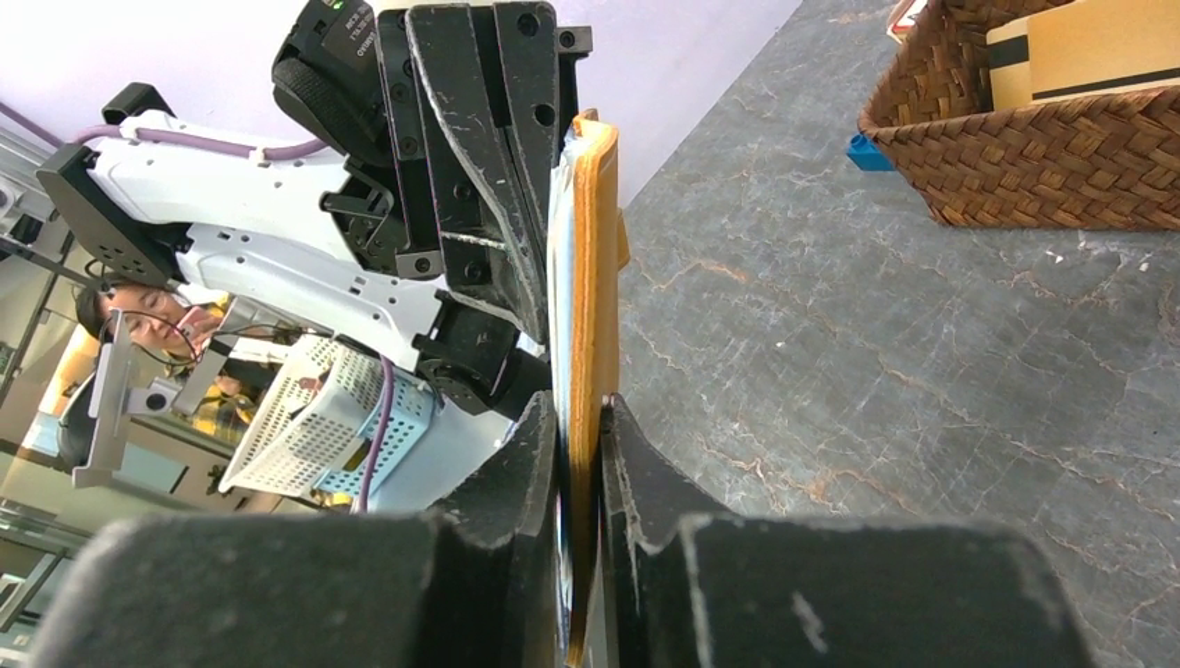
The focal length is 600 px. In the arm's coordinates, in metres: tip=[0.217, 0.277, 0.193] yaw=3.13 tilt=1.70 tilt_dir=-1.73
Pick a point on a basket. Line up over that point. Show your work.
Basket: pixel (1067, 163)
Where the gripper would land: (950, 626)
Error right in the picture ≈ 0.134 m
Error up in the picture ≈ 0.119 m
Picture right, in the arm's axes = (cos(yaw), sin(yaw)) = (cos(3.13), sin(3.13)) = (-1.000, 0.012)
Picture up, in the arm's axes = (-sin(yaw), cos(yaw)) = (-0.012, -1.000)
Move = error right * picture right + error up * picture up = 0.134 * (-1.000, 0.012) + 0.119 * (-0.012, -1.000) = (-0.135, -0.117) m
Target = tip + move = (0.217, 0.277) + (-0.135, -0.117) = (0.082, 0.160) m
Length of the move = sqrt((-0.135)^2 + (-0.117)^2) = 0.179 m
Already lined up (within 0.02 m)? 0.179 >= 0.02, so no
